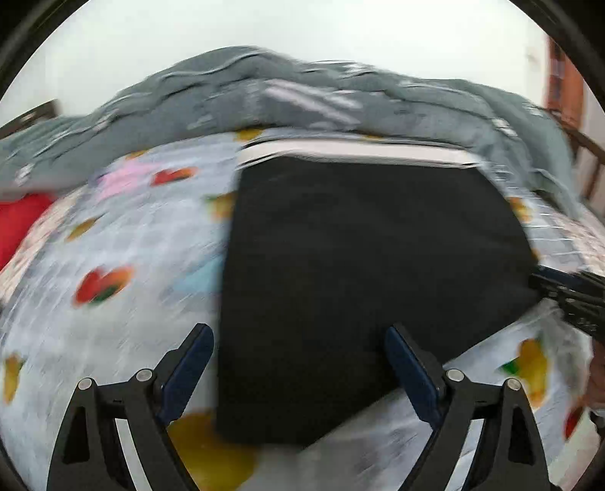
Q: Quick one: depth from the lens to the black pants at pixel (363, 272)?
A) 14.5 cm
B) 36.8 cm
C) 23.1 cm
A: A
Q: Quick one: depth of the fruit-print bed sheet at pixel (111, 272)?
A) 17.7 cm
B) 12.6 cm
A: A
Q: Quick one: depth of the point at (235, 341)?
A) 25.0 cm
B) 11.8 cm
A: B
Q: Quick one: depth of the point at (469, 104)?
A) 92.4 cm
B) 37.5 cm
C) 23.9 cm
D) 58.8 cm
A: B
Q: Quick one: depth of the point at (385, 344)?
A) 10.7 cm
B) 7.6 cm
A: A
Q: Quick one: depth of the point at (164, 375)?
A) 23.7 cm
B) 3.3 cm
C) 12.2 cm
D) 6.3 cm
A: D
